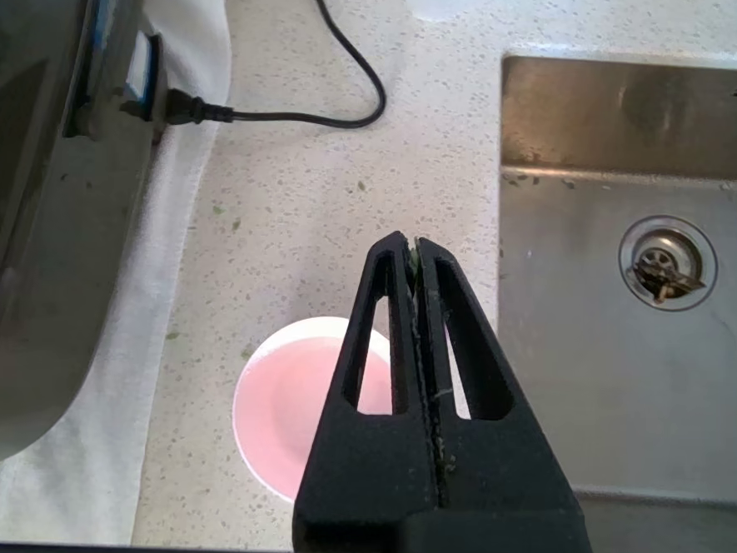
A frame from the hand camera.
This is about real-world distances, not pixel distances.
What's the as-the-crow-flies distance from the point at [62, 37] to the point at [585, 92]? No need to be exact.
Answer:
around 44 cm
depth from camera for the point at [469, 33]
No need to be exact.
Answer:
around 48 cm
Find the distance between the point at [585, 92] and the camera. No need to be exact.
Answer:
around 51 cm
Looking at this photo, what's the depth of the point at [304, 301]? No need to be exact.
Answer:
around 42 cm
